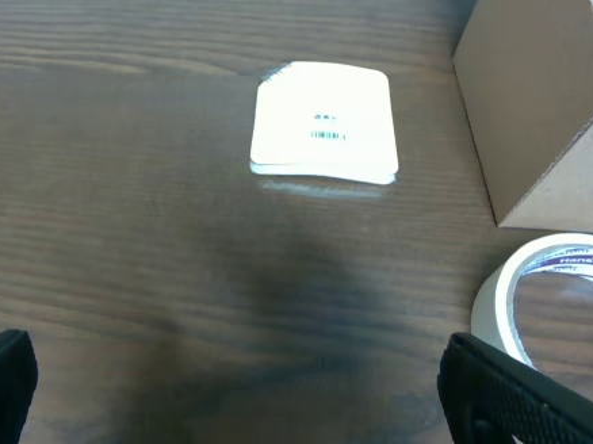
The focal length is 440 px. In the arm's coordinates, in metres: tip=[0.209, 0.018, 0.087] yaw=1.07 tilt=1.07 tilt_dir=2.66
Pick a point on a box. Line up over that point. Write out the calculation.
Box: at (562, 96)
Going straight down, the gripper lands at: (237, 426)
Error right in the picture ≈ 0.132 m
Error up in the picture ≈ 0.110 m
Picture right, in the arm's axes = (cos(yaw), sin(yaw)) = (cos(1.07), sin(1.07)) = (0.480, 0.877)
Picture up, in the arm's axes = (-sin(yaw), cos(yaw)) = (-0.877, 0.480)
Move = error right × picture right + error up × picture up = 0.132 × (0.480, 0.877) + 0.110 × (-0.877, 0.480) = (-0.033, 0.169) m
Target = tip + move = (0.209, 0.018) + (-0.033, 0.169) = (0.176, 0.187) m
Length of the move = √((-0.033)² + 0.169²) = 0.172 m
Already lined up (within 0.02 m)? 0.172 ≥ 0.02, so no
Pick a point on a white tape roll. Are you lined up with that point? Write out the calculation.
White tape roll: at (592, 256)
Going straight down, the gripper lands at: (237, 426)
Error right in the picture ≈ 0.156 m
Error up in the picture ≈ 0.065 m
Picture right, in the arm's axes = (cos(yaw), sin(yaw)) = (cos(1.07), sin(1.07)) = (0.480, 0.877)
Picture up, in the arm's axes = (-sin(yaw), cos(yaw)) = (-0.877, 0.480)
Move = error right × picture right + error up × picture up = 0.156 × (0.480, 0.877) + 0.065 × (-0.877, 0.480) = (0.018, 0.168) m
Target = tip + move = (0.209, 0.018) + (0.018, 0.168) = (0.227, 0.186) m
Length of the move = √(0.018² + 0.168²) = 0.169 m
Lined up (within 0.02 m)? 0.169 ≥ 0.02, so no
